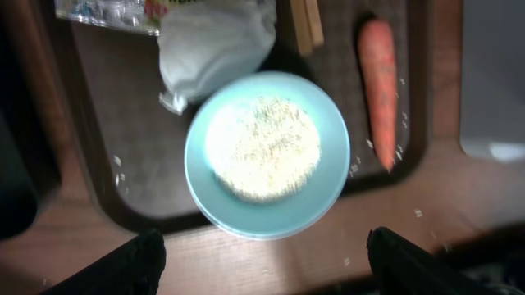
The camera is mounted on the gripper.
Prompt: Would you say the carrot seen at (376, 50) is left or right of the gripper?
Response: Right, as far as I can tell.

Prompt: Would you say the brown tray seen at (130, 132) is left or right of the gripper?
Response: Left, as far as I can tell.

Prompt: In the left-right direction, how far is the rice seen at (272, 156) from the fingers, in cm?
Response: Close to 0.7 cm to the right.

Prompt: how far ahead along the gripper direction is the carrot seen at (376, 50)
In cm, please.
Response: It's 15.5 cm.

Prompt: Project the fingertip-to-rice seen at (272, 156) vector onto the approach axis: how long is it, in cm?
Response: Around 12.4 cm to go.

Prompt: To aim straight at the carrot seen at (376, 50), how far up or down in the tool frame should the gripper travel, in cm?
Response: Nudge it 4.9 cm up.

